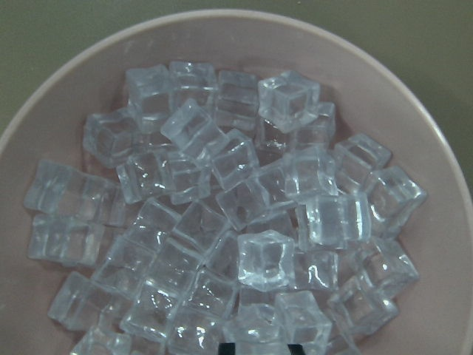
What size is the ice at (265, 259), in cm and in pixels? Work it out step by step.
True span ≈ 2.9 cm
Edge pixels: (265, 231), (267, 291)
Span in pixels = √((267 - 265)² + (291 - 231)²) = 60 px
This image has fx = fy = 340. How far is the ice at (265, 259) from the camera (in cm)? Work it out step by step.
Distance from the camera = focal length · true span / span in pixels = 340 · 2.9 / 60 = 16.4 cm
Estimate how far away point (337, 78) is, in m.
0.166
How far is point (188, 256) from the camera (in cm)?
18.0
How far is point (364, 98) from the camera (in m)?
0.165
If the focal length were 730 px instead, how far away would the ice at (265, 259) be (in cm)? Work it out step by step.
Distance from the camera = focal length · true span / span in pixels = 730 · 2.9 / 60 = 35.3 cm
